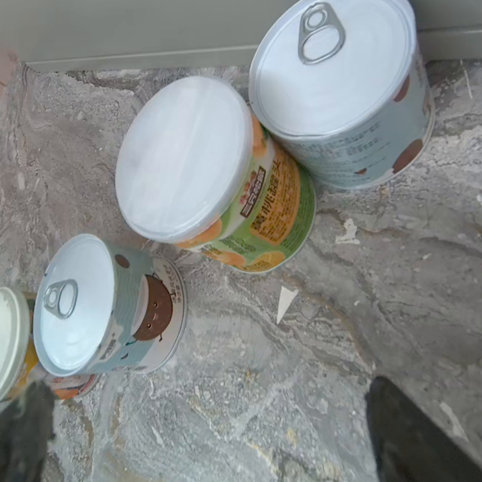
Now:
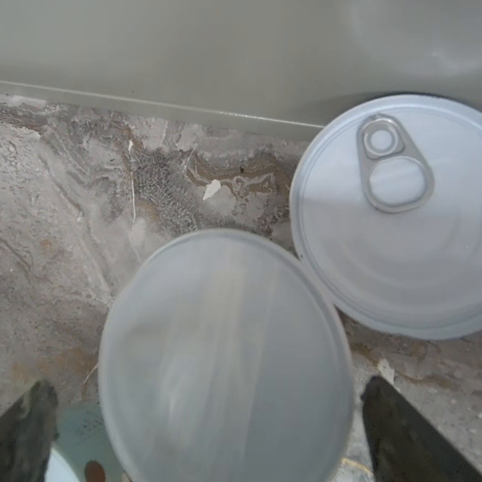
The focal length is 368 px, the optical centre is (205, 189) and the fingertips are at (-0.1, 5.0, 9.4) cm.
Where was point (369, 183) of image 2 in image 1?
[303, 49]
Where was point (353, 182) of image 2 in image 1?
[293, 52]
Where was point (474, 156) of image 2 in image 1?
[373, 10]
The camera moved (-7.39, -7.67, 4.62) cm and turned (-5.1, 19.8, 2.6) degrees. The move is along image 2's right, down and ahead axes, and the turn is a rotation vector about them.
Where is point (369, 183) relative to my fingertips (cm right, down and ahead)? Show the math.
Match in image 1: (303, 49)
Lens distortion: small
With the camera's turn undone = (303, 49) rotated by (5.1, -19.8, -2.6) degrees = (167, 13)
Parallax in x = 167 - 369 = -202 px
Pixels from centre = 167 - 205 = -38 px
Depth = (focal length * move right - pixels from centre * move ahead) / parallax = (368 * (-7.39) - (-38) * 4.62) / (-202) = (-2719.52 - (-175.56)) / (-202) = -2543.96 / (-202) = 12.6 cm
Right of the camera = (x - centre x) * depth / focal length = (369 - 205) * 12.6 / 368 = 5.6 cm
Down from the camera = (y - centre y) * depth / focal length = (183 - 189) * 12.6 / 368 = -0.2 cm
Offset = (right, down, depth) - fingertips = (5.6, -0.2, 12.6) - (-0.1, 5.0, 9.4) = (5.7, -5.2, 3.2) cm
Between the fingers? no
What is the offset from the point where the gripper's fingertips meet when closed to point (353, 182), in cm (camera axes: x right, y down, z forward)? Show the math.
Match in image 1: (293, 52)
Lens distortion: small
With the camera's turn undone = (293, 52) rotated by (5.1, -19.8, -2.6) degrees = (158, 15)
Parallax in x = 158 - 353 = -195 px
Pixels from centre = 158 - 205 = -47 px
Depth = (focal length * move right - pixels from centre * move ahead) / parallax = (368 * (-7.39) - (-47) * 4.62) / (-195) = (-2719.52 - (-217.14)) / (-195) = -2502.38 / (-195) = 12.8 cm
Right of the camera = (x - centre x) * depth / focal length = (353 - 205) * 12.8 / 368 = 5.1 cm
Down from the camera = (y - centre y) * depth / focal length = (182 - 189) * 12.8 / 368 = -0.2 cm
Offset = (right, down, depth) - fingertips = (5.1, -0.2, 12.8) - (-0.1, 5.0, 9.4) = (5.2, -5.2, 3.4) cm
Between the fingers? no
